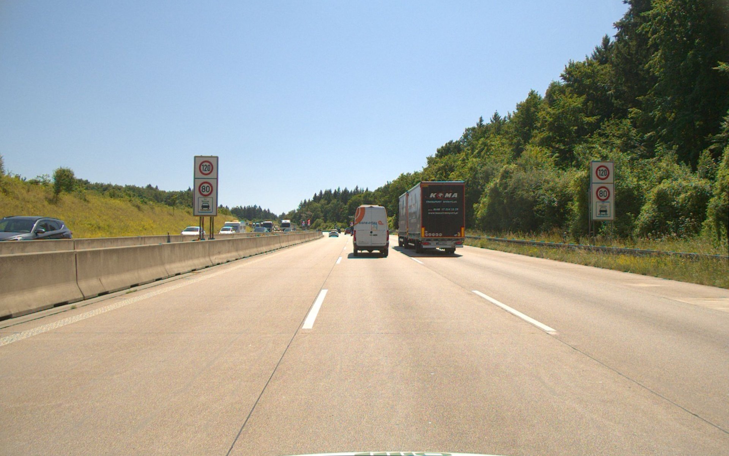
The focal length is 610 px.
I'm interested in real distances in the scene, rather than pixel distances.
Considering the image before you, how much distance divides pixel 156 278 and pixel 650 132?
49.8m

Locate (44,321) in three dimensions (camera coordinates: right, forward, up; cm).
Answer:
(-545, 1026, -155)

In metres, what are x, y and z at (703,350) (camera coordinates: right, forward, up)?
(4.28, 7.88, -1.55)

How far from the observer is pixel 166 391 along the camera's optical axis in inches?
229

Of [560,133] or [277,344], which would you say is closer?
[277,344]

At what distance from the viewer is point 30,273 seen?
36.9 ft

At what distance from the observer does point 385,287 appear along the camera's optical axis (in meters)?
16.2

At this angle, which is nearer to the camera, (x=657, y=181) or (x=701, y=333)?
(x=701, y=333)

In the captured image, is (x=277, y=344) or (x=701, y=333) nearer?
(x=277, y=344)

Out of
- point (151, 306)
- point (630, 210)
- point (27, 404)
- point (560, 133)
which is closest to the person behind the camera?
point (27, 404)

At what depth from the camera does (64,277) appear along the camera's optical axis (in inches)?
493

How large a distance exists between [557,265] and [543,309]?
14.5 m

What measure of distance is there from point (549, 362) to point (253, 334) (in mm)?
4195

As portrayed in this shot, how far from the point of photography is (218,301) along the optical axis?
1304 cm

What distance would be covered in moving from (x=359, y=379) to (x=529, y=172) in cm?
4681

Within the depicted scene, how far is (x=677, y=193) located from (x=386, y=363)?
89.0 feet

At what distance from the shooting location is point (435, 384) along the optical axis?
6120 mm

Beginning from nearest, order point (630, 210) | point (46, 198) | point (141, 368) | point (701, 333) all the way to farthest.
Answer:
point (141, 368)
point (701, 333)
point (630, 210)
point (46, 198)

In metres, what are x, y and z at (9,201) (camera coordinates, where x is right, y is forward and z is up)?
(-34.83, 59.09, 2.08)

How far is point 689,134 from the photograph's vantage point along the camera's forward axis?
172ft

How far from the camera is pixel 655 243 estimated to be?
80.7 ft

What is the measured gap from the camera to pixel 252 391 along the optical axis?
5860 millimetres

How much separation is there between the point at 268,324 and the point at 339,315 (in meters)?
1.52
